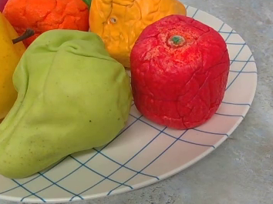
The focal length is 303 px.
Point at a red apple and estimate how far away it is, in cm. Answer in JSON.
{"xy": [180, 70], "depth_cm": 15.0}
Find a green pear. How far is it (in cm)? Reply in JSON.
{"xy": [64, 102], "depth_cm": 13.9}
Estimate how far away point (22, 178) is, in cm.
16.1
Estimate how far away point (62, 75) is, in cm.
14.0
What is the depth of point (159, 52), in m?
0.15
